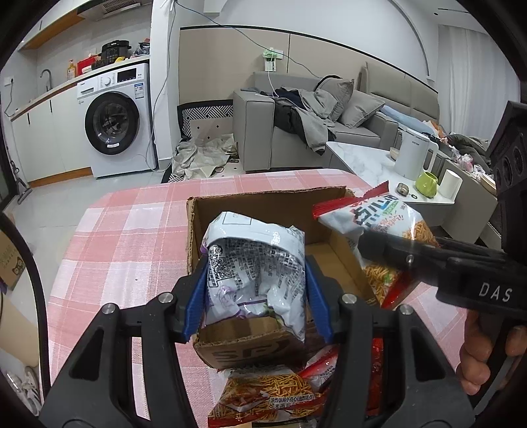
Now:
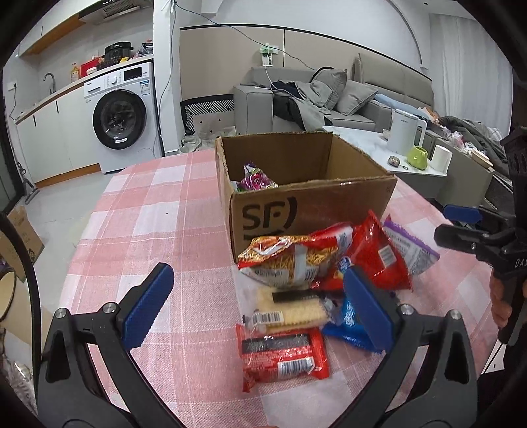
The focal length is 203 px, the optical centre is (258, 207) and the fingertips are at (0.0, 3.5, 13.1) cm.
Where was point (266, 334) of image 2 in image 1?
out of view
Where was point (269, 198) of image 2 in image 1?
[250, 345]
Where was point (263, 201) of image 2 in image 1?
[240, 348]
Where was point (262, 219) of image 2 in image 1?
[240, 355]
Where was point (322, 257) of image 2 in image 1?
[311, 410]
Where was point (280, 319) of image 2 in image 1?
out of view
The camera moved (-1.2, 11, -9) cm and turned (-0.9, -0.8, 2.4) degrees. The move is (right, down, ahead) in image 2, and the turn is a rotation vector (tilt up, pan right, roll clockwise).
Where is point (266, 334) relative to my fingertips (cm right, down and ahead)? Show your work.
In image 1: out of view, so can't triangulate
Estimated depth ≈ 16.8 cm
Right of the camera ≈ 0.7 cm
Down from the camera ≈ 12.3 cm
From the fingertips = (right, down, depth) − fingertips = (0.7, 12.3, 16.8) − (0.0, 3.5, 13.1) = (0.7, 8.8, 3.7) cm
Is that point where the fingertips would close? no
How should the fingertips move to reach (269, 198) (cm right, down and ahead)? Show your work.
In image 1: (250, 345)
Lens distortion: too large to triangulate
Estimated depth ≈ 21.4 cm
Right of the camera = (x − centre x) × depth ÷ focal length = (269 − 258) × 21.4 ÷ 203 = 1.2 cm
Down from the camera = (y − centre y) × depth ÷ focal length = (198 − 207) × 21.4 ÷ 203 = -0.9 cm
From the fingertips = (right, down, depth) − fingertips = (1.2, -0.9, 21.4) − (0.0, 3.5, 13.1) = (1.2, -4.4, 8.3) cm
Is that point where the fingertips would close? no
